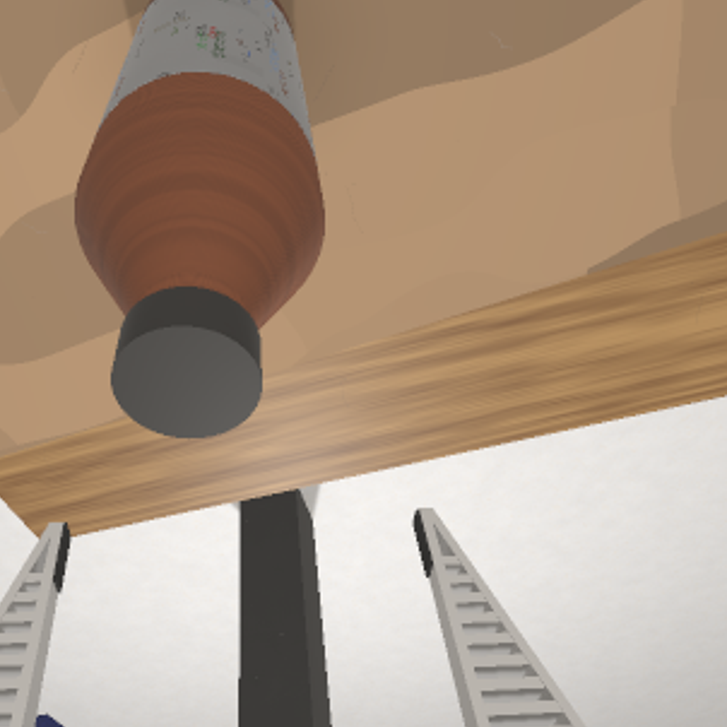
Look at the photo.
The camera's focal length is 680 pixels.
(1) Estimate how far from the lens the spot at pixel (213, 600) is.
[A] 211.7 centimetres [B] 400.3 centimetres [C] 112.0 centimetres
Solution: A
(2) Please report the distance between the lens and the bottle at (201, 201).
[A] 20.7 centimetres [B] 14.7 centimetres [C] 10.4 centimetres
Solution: B
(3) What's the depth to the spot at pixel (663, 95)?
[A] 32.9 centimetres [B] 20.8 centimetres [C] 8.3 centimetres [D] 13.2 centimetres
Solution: A
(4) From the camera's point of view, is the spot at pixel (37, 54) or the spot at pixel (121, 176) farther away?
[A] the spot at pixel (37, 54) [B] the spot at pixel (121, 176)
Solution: A
